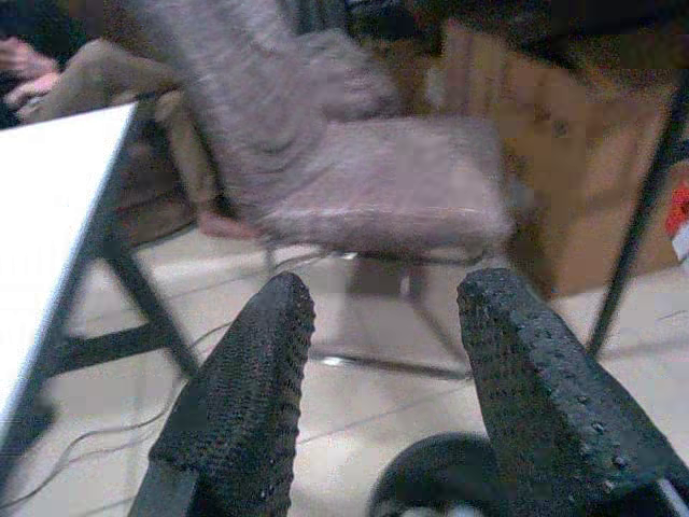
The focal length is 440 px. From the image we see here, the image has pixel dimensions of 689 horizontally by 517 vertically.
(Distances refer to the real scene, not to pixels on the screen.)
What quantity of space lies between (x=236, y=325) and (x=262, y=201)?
684 mm

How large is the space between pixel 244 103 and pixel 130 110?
1.114 feet

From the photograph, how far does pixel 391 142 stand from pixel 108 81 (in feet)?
2.342

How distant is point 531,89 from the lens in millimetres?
906

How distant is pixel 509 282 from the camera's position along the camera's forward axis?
0.284 ft

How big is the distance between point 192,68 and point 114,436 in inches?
29.53

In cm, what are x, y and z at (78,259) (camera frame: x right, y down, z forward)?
(-16.0, 0.0, 25.8)

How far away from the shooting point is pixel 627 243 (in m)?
0.742

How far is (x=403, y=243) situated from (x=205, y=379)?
0.643 metres

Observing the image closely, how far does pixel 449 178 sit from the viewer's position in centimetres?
75.0

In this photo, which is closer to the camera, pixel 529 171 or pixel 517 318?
pixel 517 318

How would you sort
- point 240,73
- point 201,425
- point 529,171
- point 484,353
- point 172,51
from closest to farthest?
point 201,425 → point 484,353 → point 172,51 → point 240,73 → point 529,171

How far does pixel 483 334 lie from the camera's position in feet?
0.287

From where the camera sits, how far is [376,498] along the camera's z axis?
1.789ft

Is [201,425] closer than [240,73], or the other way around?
[201,425]

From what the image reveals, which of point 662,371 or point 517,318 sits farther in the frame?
point 662,371

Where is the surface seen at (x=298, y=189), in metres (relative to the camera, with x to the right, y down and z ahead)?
(-0.091, -0.125, 0.786)

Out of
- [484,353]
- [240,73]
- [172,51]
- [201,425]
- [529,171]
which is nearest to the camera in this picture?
[201,425]

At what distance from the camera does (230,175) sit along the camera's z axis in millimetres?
704

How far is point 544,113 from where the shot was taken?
88.6 cm

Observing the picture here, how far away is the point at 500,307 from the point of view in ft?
0.260

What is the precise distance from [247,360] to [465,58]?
1230 millimetres

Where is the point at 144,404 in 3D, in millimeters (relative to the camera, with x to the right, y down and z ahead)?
(-446, 316, 954)
